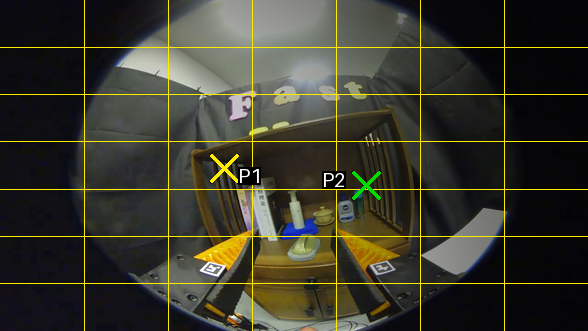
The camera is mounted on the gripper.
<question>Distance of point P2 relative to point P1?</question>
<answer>About 0.595 meters.</answer>
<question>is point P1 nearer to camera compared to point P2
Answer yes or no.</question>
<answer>Yes.</answer>
